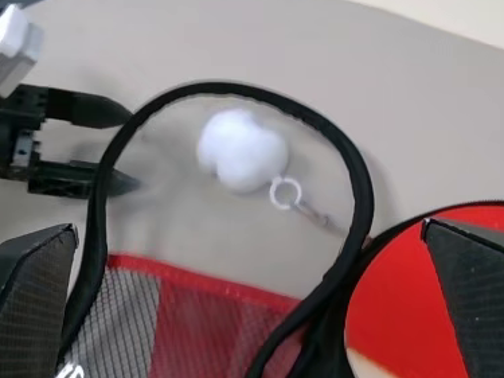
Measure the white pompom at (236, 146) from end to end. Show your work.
Physical size ≈ 6.1 cm
Edges: (207, 122), (273, 177)
Size in pixels = √((273 - 207)² + (177 - 122)²) = 86 px
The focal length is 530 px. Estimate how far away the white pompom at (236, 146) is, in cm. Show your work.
Distance = focal length × physical size / size in pixels = 530 × 6.1 / 86 = 37.6 cm
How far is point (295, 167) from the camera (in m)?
0.384
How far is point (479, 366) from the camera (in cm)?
8.6
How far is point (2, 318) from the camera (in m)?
0.069
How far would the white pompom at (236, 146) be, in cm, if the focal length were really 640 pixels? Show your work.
Distance = focal length × physical size / size in pixels = 640 × 6.1 / 86 = 45.4 cm
